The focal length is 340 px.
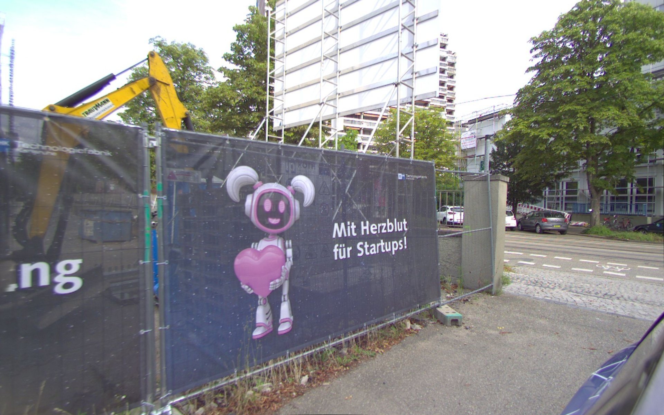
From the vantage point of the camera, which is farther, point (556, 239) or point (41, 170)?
point (556, 239)

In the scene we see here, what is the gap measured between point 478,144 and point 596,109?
893 inches

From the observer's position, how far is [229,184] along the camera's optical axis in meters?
2.69

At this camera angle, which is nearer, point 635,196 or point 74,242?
point 74,242

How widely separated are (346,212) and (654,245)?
736 inches

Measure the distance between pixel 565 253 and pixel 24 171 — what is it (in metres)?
14.4

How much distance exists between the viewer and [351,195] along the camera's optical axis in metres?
3.53

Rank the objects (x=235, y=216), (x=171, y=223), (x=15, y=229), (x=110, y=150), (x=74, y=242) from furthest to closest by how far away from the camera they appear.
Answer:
(x=235, y=216)
(x=171, y=223)
(x=110, y=150)
(x=74, y=242)
(x=15, y=229)

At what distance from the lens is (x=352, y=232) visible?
351cm

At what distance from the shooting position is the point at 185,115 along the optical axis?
16.8 feet

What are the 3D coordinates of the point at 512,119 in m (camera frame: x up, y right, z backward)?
(5.05, 11.60, -21.54)

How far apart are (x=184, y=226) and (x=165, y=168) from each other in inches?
16.0

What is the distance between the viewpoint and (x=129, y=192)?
86.2 inches

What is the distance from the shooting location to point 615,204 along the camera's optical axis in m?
31.4

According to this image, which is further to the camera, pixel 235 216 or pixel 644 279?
pixel 644 279

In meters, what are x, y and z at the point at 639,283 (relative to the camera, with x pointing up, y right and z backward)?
(-1.73, 7.04, -7.75)

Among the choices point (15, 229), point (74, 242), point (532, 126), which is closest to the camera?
point (15, 229)

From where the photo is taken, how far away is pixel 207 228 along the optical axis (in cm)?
252

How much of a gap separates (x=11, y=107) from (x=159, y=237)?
3.32 ft

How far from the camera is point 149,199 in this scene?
7.67 feet

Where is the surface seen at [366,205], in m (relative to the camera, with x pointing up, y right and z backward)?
(-0.02, 0.41, -3.65)

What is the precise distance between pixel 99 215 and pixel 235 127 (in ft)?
52.1

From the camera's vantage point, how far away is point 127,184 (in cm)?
220
